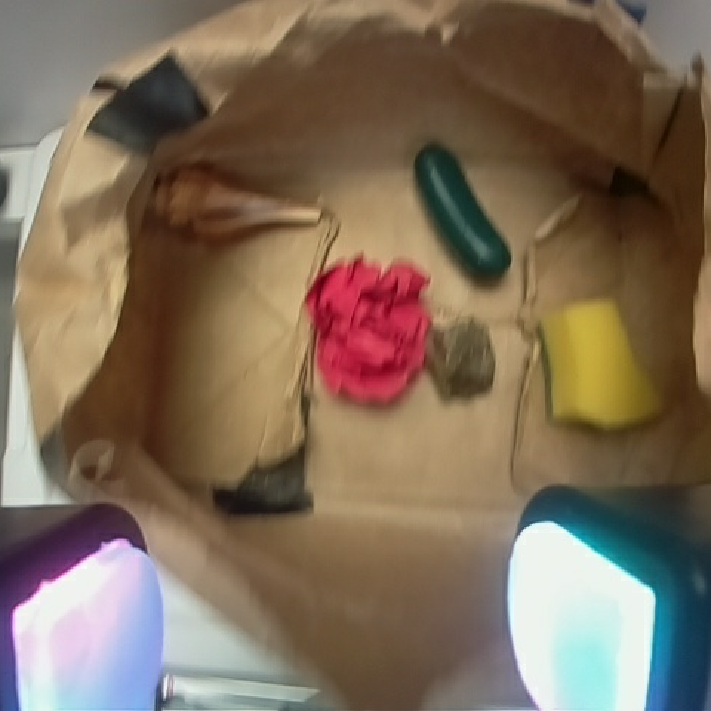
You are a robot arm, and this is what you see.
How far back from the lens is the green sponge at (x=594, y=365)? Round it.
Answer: 21 centimetres
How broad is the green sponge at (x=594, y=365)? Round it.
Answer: 4 centimetres
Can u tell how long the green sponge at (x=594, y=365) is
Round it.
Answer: 6 centimetres
